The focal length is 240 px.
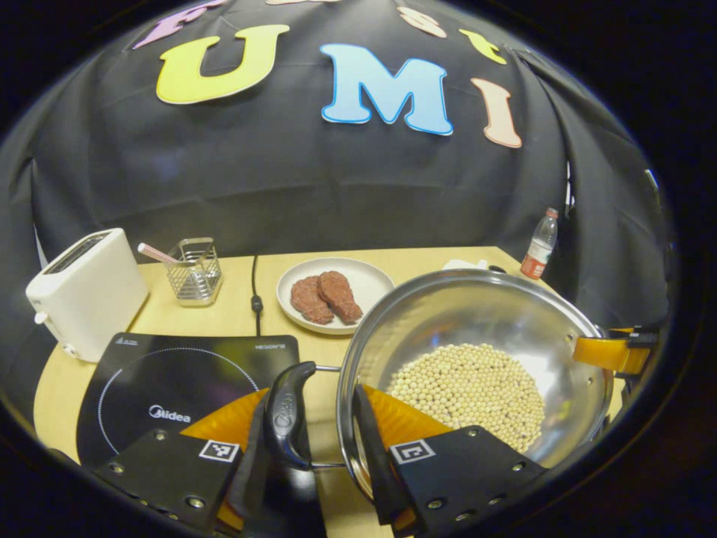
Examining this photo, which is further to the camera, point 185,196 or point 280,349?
point 185,196

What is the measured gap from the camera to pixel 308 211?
598 mm

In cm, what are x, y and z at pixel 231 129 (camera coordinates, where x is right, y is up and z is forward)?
(-26.7, 36.3, 39.4)

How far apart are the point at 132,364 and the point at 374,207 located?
2.203ft

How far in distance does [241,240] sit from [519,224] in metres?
1.090

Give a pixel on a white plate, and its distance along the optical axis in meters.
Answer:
(363, 278), 0.496 meters

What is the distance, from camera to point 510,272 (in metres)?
0.626

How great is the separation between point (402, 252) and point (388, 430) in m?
0.604

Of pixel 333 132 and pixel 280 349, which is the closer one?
pixel 280 349

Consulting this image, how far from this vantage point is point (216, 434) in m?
0.062

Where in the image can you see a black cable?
(258, 307)

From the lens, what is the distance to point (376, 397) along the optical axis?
0.115 m

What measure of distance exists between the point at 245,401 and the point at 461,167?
0.825 m

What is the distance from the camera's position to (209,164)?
0.424 meters

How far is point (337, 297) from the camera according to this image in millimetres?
411

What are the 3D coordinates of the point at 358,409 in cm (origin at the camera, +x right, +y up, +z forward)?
(0.3, -8.0, 10.1)

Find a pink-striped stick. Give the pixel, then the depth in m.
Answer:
(156, 254), 0.283 m

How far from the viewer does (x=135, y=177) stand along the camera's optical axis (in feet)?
1.146

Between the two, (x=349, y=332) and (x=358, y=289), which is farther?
(x=358, y=289)

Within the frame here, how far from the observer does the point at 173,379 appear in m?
0.178

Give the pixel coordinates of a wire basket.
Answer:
(196,271)

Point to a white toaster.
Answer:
(87,292)
